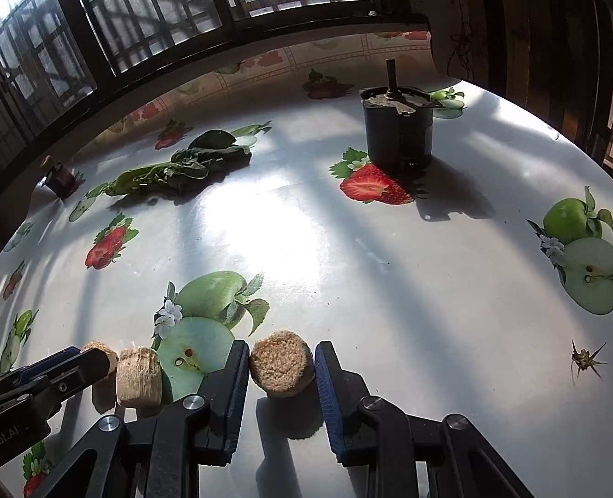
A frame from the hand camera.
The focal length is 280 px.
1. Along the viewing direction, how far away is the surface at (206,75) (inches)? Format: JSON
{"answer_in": 15.7}
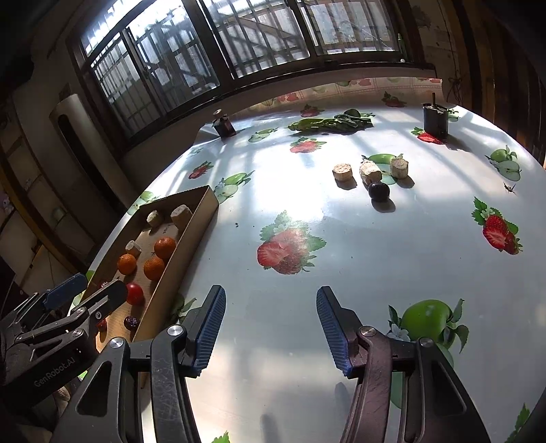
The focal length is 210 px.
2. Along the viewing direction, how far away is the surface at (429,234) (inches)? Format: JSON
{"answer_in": 6.7}
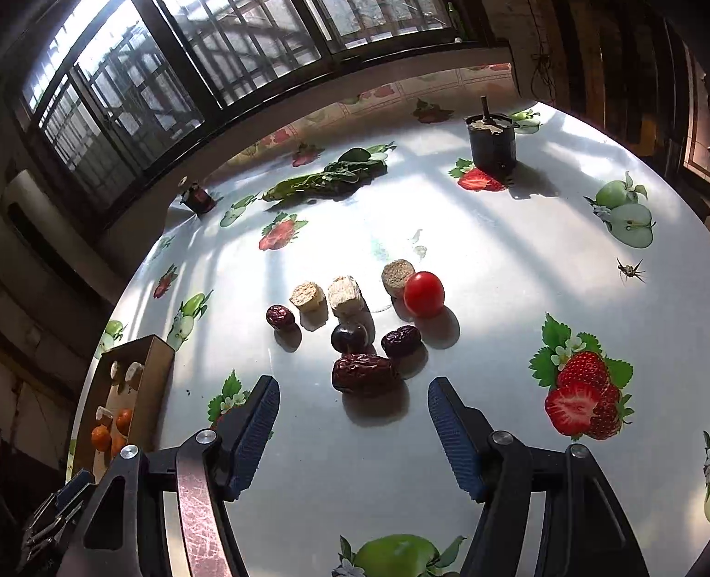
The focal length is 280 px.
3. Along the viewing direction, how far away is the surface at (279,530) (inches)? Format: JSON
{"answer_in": 5.2}
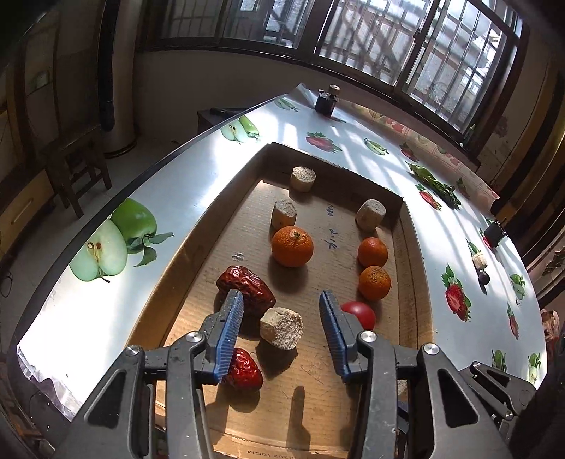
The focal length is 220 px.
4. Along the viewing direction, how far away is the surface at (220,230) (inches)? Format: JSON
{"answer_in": 7.6}
